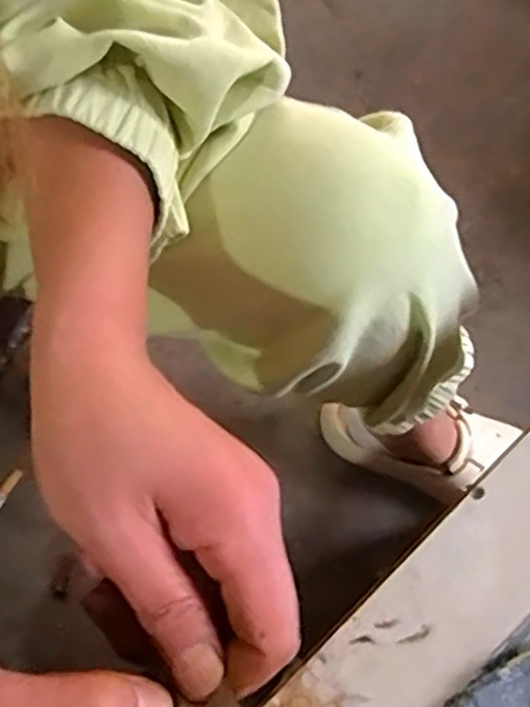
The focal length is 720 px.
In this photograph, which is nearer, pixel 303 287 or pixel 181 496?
pixel 181 496

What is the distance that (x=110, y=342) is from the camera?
25.5 centimetres

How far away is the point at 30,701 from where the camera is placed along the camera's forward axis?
209 millimetres

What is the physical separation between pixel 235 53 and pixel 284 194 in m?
0.070

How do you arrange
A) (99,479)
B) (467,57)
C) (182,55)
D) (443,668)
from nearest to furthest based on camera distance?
(99,479), (182,55), (443,668), (467,57)

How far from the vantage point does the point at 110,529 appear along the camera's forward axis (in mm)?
220

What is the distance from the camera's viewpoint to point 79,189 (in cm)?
28.2

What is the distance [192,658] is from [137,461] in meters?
0.063

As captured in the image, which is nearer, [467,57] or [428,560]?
[428,560]

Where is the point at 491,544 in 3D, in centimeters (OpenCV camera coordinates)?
(10.0, 8.4, 32.9)

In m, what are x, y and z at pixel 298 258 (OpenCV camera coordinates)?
(0.015, -0.044, 0.333)

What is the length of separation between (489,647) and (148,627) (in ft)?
0.540

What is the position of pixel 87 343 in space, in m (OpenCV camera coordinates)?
(-0.062, -0.004, 0.250)

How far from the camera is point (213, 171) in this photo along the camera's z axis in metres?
0.337

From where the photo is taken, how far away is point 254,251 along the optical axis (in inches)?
13.18

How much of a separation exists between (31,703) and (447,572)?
186mm

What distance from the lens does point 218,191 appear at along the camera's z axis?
337mm

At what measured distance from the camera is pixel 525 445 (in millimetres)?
335

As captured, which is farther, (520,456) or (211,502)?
(520,456)

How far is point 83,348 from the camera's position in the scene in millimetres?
248

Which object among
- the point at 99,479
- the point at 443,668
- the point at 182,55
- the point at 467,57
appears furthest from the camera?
the point at 467,57

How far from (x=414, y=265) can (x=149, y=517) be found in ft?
0.585

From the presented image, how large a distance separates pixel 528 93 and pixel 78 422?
832mm
